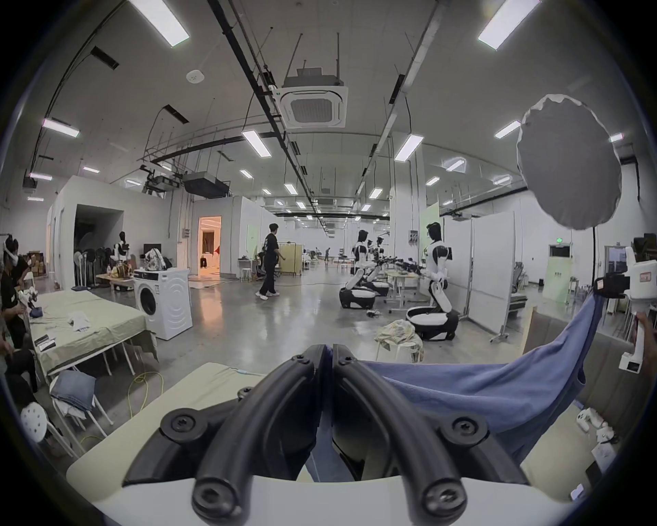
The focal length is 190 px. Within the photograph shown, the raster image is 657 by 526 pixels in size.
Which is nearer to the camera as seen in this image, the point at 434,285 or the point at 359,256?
the point at 434,285

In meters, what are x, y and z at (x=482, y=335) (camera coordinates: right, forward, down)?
(2.282, 2.158, 1.054)

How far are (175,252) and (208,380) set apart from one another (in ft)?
22.31

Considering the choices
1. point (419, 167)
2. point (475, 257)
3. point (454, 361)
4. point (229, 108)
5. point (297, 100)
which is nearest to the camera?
point (454, 361)

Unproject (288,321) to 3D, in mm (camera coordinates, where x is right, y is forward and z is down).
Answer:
(-647, 3038, 938)

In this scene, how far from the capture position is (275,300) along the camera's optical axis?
4.29 meters

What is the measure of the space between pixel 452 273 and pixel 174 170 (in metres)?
8.96

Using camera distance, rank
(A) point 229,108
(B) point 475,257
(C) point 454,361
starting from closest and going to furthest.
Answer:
(C) point 454,361
(B) point 475,257
(A) point 229,108

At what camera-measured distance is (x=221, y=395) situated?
65.2 cm

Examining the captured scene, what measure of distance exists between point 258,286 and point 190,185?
407.2cm

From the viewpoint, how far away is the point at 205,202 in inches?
248.48

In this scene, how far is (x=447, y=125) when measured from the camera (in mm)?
4151

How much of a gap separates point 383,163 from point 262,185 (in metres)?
5.12

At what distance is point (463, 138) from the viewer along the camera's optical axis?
4.56 m

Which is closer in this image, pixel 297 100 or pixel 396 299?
pixel 297 100

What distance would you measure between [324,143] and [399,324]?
22.317ft

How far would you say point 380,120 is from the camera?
15.165ft

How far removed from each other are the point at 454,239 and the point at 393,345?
305.9cm

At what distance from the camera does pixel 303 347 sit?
2.19 metres

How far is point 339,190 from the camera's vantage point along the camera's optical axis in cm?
827.9

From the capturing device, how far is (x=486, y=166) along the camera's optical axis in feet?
18.17

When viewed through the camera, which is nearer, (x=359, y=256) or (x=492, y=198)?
(x=359, y=256)

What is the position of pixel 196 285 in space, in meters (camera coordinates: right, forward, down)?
(-3.950, 4.919, 0.655)
